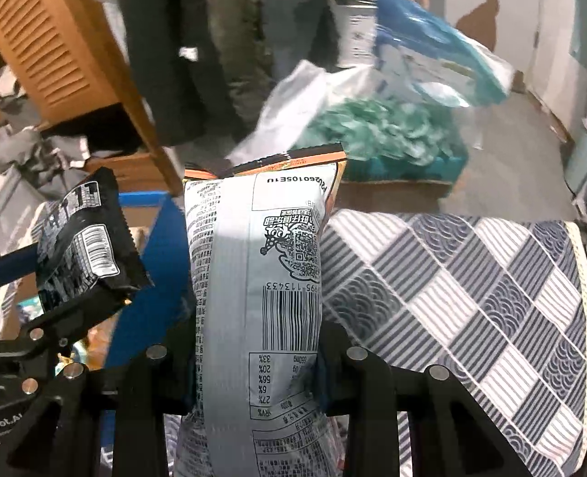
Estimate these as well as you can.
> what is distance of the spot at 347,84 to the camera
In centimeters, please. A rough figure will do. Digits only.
50
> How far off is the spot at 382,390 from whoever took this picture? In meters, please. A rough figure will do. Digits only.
0.07
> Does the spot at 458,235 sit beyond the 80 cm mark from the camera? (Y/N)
N
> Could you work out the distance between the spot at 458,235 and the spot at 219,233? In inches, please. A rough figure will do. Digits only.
14
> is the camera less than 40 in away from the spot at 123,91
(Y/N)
Y
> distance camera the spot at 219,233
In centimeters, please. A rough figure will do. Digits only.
10
